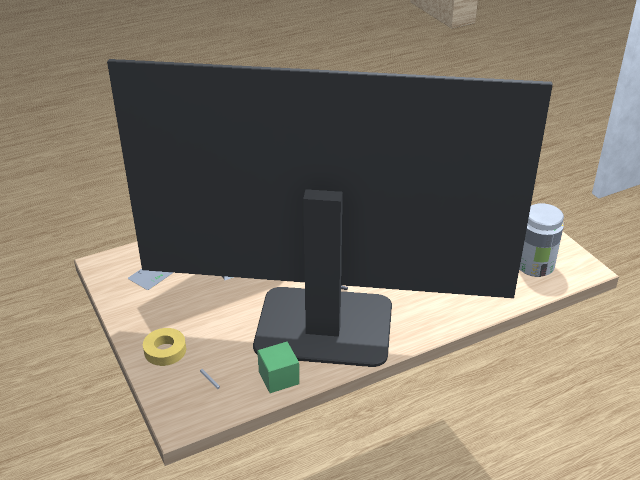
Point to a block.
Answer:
(278, 367)

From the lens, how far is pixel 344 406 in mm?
2430

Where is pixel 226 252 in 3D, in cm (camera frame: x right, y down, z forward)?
(-14.8, 2.0, 134.7)

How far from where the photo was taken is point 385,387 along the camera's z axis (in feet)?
8.163

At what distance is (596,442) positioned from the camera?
2325 millimetres

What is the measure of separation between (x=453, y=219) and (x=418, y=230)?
0.056m

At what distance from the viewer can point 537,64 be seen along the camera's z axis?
4.179 m

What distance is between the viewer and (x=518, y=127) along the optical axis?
1.152 meters

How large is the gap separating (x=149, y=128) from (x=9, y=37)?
362.3cm

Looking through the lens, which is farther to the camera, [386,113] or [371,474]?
[371,474]

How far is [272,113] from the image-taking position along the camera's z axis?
46.63 inches

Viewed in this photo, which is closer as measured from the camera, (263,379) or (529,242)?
(263,379)

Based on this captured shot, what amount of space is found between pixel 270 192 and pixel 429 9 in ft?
11.993

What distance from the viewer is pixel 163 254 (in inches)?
53.77

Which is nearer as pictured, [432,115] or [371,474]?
[432,115]

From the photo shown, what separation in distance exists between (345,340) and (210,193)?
33.0 centimetres

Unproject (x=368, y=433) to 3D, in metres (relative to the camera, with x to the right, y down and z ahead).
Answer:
(0.134, 0.536, 2.352)

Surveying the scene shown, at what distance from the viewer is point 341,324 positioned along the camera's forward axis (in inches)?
55.74
